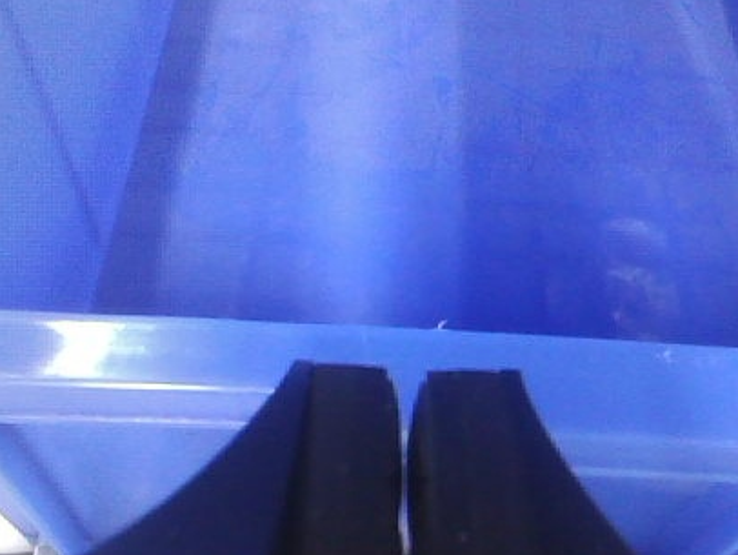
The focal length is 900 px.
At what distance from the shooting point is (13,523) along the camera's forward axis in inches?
12.00

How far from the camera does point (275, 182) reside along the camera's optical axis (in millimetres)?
418

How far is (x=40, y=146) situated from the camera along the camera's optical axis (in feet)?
1.024

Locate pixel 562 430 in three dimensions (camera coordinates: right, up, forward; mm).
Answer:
(39, -30, 182)

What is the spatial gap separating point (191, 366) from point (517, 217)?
10.11 inches

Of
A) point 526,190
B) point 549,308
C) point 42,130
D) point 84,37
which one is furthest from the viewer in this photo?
point 526,190

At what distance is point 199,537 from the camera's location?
8.0cm

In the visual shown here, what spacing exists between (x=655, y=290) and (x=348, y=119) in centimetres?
16.6

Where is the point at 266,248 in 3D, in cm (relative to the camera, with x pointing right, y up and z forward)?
(-4.5, 1.3, 39.8)

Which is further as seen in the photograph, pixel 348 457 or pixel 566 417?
pixel 566 417

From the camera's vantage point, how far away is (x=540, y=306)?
0.390 metres

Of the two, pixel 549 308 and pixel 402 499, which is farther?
pixel 549 308

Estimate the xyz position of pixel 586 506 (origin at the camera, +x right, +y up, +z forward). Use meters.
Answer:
(0.021, -0.023, 0.091)

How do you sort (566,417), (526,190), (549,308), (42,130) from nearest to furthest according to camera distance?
(566,417), (42,130), (549,308), (526,190)

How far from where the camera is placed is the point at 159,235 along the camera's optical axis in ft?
1.308

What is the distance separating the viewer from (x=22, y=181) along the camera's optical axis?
0.300m

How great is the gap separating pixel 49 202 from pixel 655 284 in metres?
0.254

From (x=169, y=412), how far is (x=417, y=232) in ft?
0.764

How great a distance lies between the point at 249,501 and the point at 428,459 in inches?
0.80

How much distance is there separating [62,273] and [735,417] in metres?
0.247

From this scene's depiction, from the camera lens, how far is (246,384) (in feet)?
0.604

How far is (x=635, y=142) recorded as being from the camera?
0.445m
